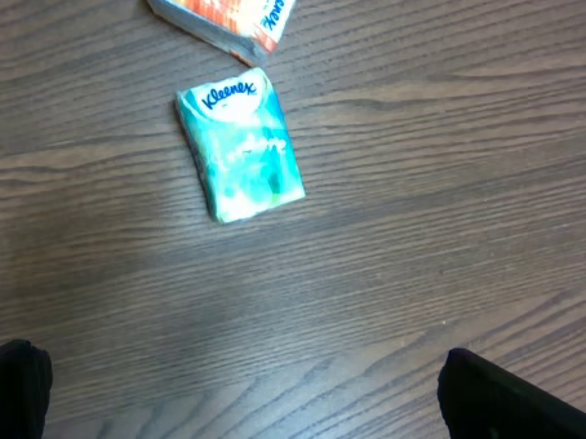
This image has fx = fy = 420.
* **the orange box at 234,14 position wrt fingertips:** Left by 0.003m, up by 0.072m and forward by 0.169m.
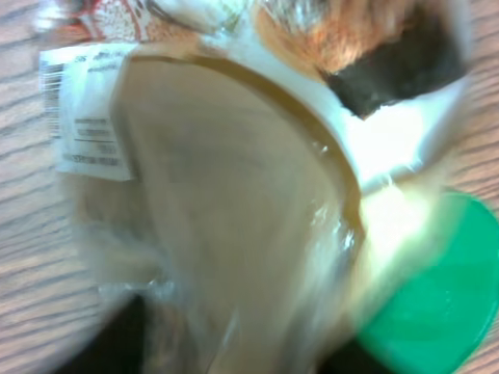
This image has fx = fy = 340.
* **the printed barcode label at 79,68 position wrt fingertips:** Left by 0.064m, up by 0.058m and forward by 0.073m.
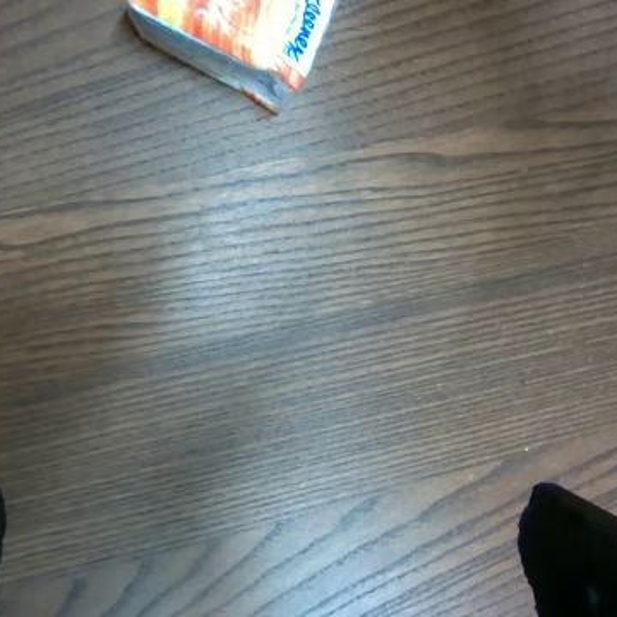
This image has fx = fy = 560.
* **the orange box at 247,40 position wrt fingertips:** Left by 0.003m, up by 0.072m and forward by 0.169m.
